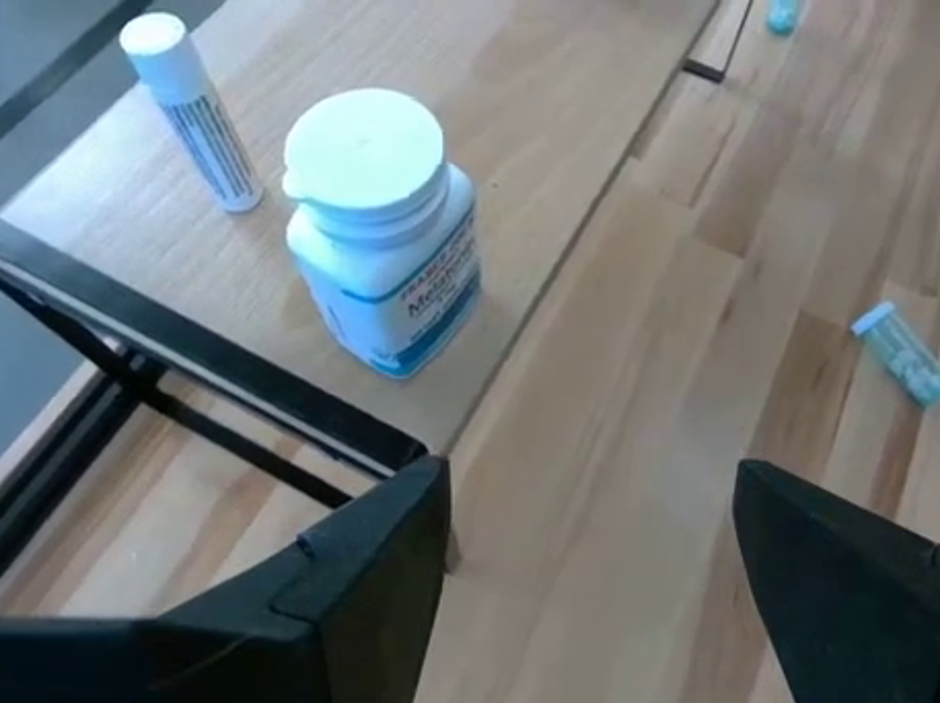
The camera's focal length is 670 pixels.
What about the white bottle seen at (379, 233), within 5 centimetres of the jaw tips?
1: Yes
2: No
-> 2
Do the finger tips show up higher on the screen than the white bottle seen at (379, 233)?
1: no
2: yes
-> 1
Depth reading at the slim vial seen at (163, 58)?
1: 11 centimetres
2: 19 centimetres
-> 2
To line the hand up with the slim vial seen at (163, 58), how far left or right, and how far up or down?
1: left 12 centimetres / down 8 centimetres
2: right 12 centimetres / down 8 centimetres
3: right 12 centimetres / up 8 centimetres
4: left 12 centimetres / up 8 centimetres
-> 4
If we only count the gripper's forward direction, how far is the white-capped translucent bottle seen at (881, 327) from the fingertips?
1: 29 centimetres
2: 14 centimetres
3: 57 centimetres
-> 1
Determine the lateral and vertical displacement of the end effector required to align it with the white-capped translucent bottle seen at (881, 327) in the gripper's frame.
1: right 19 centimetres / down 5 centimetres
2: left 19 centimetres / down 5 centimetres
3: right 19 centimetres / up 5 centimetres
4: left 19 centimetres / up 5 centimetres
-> 1
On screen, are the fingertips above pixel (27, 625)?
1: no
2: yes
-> 2
